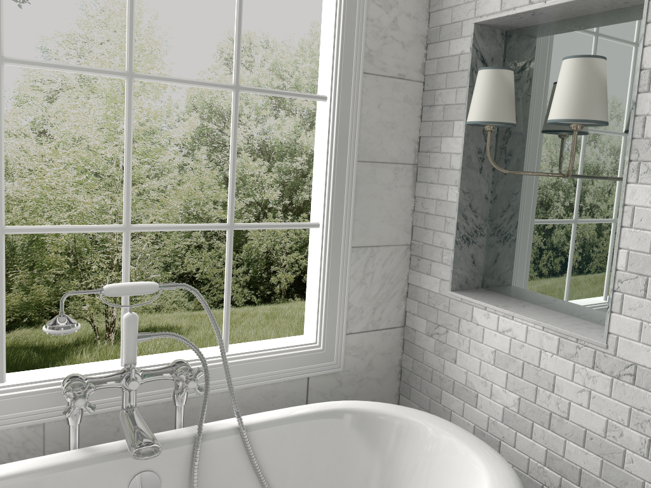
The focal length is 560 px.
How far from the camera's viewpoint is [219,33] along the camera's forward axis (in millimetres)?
7152

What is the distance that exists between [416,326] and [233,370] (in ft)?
2.80

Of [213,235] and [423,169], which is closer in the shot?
[423,169]

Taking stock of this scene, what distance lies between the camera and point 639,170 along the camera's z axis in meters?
1.68

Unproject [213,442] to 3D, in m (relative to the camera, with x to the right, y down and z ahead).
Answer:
(-0.37, 0.74, 1.88)

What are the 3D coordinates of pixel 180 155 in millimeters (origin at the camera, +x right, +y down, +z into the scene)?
(-1831, -819, 7101)

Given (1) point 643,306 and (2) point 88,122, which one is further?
(2) point 88,122

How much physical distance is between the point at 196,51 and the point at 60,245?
113 inches

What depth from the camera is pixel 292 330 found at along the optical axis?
27.2 feet

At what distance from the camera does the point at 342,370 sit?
247 centimetres

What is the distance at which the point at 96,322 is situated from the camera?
22.5 feet

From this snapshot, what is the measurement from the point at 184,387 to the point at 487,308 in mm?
1163

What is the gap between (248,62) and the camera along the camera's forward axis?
7395 mm

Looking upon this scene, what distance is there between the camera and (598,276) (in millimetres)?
1983

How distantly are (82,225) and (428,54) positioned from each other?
158 centimetres

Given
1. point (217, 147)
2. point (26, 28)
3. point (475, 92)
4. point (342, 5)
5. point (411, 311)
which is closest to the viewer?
point (475, 92)

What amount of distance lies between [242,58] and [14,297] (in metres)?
3.97

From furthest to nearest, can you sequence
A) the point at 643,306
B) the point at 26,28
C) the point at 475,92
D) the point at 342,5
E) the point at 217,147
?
the point at 217,147
the point at 26,28
the point at 342,5
the point at 475,92
the point at 643,306

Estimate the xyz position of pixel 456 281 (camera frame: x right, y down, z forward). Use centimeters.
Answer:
(55, 26, 236)

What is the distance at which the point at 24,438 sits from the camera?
1.84 meters

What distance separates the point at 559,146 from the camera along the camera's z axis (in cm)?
212

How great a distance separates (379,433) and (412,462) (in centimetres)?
15

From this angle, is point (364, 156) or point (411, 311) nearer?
point (364, 156)
